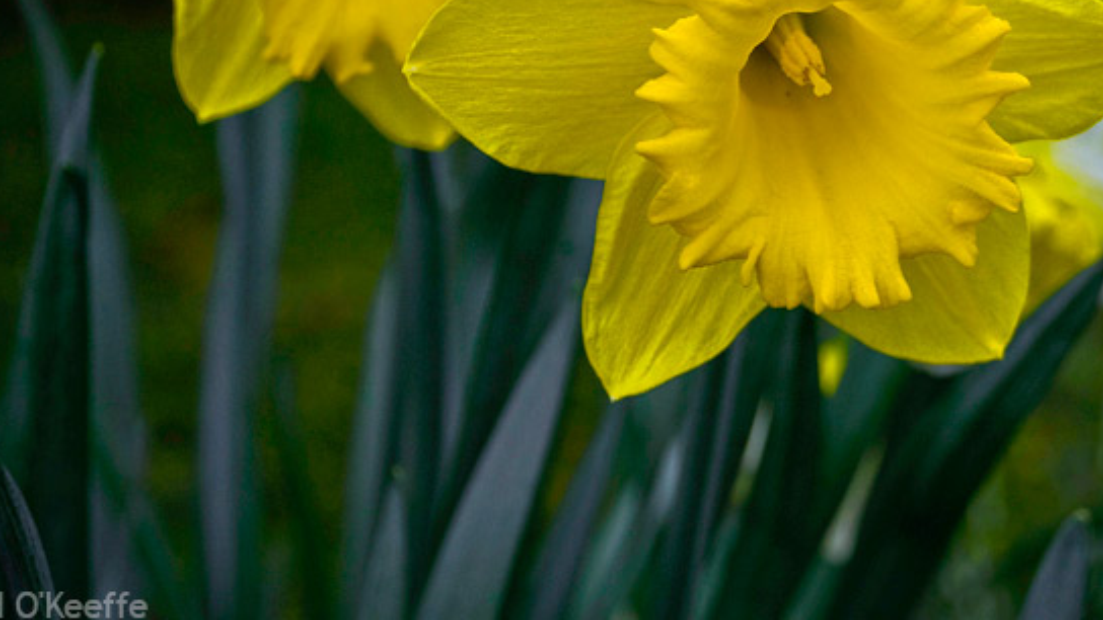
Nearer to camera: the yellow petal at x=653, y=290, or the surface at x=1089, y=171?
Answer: the yellow petal at x=653, y=290
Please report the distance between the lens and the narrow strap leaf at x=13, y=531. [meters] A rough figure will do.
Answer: 0.27 m
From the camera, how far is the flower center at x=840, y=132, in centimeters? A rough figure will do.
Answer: 30 cm
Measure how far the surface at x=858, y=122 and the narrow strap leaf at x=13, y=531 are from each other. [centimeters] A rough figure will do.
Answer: 12 cm
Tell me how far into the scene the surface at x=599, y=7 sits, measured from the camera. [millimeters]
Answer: 273 mm
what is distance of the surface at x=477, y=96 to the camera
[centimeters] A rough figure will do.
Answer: 27 cm
